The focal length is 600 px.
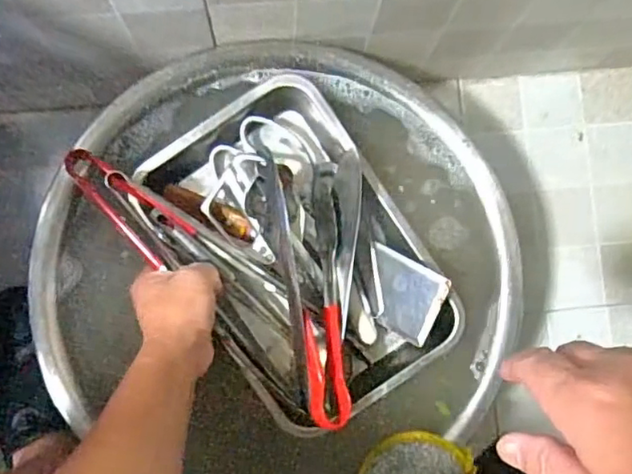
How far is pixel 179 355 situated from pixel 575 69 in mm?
600

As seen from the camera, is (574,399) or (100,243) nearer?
(574,399)

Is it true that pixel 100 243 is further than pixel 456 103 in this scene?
No

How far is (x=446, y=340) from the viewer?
566mm

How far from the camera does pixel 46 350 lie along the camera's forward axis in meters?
0.540

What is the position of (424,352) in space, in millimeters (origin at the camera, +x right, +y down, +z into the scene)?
(104, 112, 567)

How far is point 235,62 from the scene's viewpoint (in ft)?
1.947

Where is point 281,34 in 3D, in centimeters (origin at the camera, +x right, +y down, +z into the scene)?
(-3.2, -18.9, 57.5)

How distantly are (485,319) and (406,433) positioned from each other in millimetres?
135

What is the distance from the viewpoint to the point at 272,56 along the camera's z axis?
59.5 cm

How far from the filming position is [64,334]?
1.808 feet

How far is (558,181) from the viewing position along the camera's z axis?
748mm

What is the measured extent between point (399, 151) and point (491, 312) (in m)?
0.182

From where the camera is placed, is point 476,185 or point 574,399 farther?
point 476,185

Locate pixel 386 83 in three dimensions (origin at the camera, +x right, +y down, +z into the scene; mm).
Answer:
(69, -150, 601)

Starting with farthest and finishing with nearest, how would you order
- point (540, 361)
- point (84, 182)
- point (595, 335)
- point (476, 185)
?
point (595, 335) > point (476, 185) > point (84, 182) > point (540, 361)

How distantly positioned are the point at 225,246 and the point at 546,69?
1.522 feet

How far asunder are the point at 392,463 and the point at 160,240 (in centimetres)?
30.0

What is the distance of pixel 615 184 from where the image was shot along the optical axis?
0.752 m

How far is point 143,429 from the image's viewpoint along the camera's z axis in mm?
385

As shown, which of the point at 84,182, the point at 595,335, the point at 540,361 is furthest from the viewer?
the point at 595,335

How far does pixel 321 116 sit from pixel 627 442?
0.412 meters

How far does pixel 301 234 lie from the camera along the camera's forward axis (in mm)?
575
